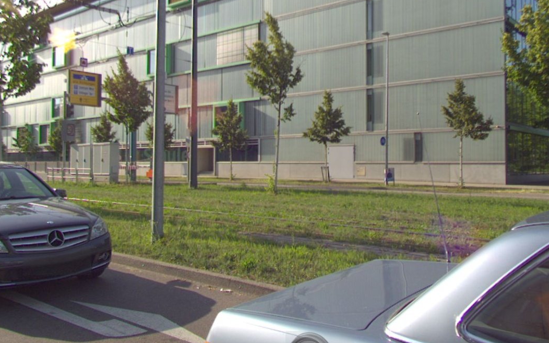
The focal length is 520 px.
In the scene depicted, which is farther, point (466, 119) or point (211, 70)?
point (211, 70)

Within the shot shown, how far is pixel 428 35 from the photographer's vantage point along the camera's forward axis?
38.6 metres

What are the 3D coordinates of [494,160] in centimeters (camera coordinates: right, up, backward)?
(1493, 76, -3583)

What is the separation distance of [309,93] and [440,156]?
1284cm

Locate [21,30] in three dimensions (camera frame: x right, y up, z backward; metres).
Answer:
(-5.94, 3.23, -11.88)

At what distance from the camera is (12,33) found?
1247cm

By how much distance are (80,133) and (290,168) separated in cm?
3648

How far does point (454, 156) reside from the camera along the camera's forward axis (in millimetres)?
37641

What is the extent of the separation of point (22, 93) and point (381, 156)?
1278 inches

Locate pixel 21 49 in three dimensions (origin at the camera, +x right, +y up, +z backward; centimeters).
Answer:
(-591, 276, -1186)

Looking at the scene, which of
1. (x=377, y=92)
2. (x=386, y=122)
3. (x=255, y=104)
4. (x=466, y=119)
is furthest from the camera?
(x=255, y=104)

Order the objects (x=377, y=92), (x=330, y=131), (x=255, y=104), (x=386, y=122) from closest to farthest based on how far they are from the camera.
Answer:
(x=386, y=122) < (x=330, y=131) < (x=377, y=92) < (x=255, y=104)

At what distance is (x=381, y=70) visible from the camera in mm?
41127

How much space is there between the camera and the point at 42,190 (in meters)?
6.76

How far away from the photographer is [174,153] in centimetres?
6382

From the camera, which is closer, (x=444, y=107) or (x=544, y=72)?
(x=544, y=72)

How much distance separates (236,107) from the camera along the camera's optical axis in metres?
50.1

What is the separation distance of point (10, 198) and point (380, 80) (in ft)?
124

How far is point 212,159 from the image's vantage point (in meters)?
57.0

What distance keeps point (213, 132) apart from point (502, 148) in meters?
22.2

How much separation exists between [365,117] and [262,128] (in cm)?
1080

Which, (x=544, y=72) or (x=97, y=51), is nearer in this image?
(x=544, y=72)

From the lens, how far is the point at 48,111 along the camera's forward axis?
2970 inches
